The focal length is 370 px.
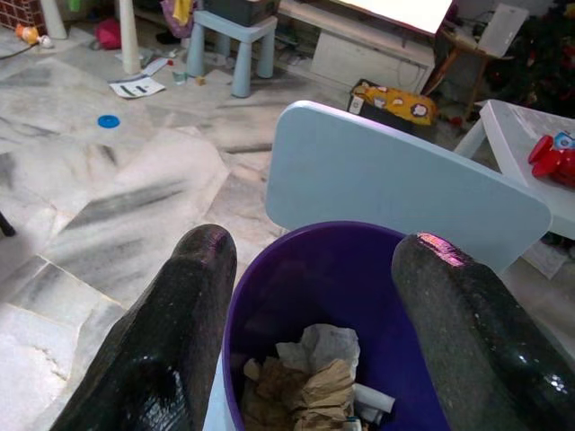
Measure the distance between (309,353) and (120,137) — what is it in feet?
3.591

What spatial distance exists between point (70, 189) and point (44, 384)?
56.0 centimetres

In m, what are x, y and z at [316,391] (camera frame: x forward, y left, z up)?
(0.440, -0.033, -0.215)

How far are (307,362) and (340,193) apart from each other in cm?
23.6

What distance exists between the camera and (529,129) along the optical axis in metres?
1.003

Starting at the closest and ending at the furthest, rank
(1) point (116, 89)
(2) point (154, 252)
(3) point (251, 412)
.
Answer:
(3) point (251, 412) < (2) point (154, 252) < (1) point (116, 89)

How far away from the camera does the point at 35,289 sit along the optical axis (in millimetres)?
874

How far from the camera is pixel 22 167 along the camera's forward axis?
110.2 cm

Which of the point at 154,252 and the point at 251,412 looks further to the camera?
the point at 154,252

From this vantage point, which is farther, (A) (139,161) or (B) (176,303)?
(A) (139,161)

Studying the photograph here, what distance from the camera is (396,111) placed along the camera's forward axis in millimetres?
1617

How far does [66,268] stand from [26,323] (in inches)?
5.92

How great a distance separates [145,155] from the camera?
4.090 feet

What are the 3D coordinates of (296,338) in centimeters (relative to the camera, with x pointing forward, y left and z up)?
(53.2, -1.1, -18.3)

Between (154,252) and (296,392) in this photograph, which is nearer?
(296,392)

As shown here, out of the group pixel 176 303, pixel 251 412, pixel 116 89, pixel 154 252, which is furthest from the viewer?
pixel 116 89

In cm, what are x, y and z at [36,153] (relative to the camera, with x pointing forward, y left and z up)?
(114.8, 79.7, 18.8)

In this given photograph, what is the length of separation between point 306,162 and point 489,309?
1.441 feet

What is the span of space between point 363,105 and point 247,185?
2.398ft

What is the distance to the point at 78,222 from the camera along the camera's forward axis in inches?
40.08

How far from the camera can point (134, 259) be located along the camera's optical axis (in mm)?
982

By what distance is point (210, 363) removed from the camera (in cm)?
7.3

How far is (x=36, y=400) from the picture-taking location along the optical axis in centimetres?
73.2
